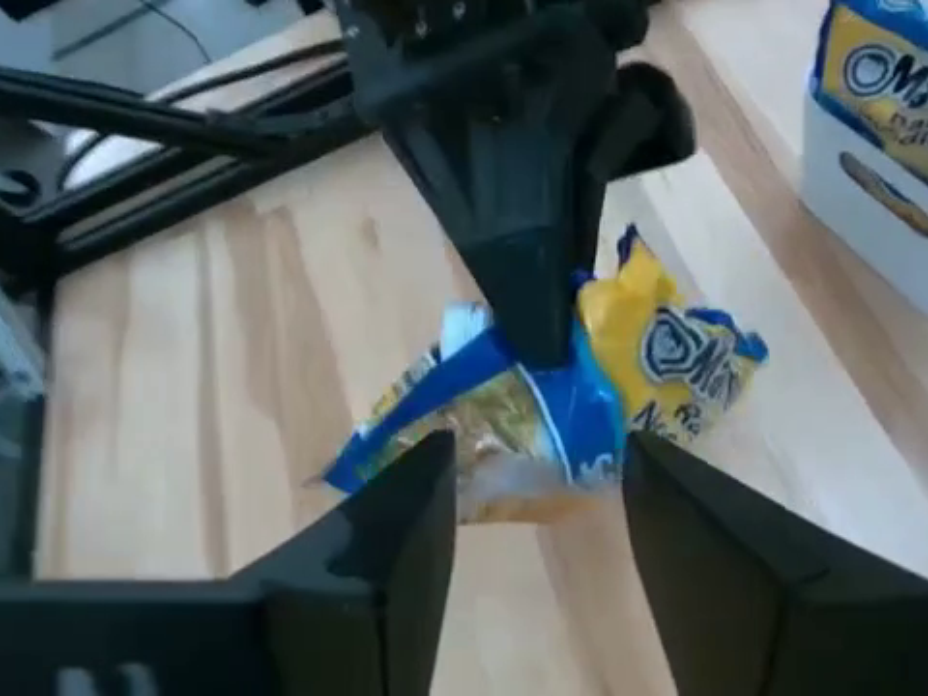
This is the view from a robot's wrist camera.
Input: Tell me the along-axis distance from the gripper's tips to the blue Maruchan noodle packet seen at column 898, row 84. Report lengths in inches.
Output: 6.6 inches
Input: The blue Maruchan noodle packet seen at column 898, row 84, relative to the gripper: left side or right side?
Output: right
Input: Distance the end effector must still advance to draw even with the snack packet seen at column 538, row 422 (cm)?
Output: 4.0 centimeters
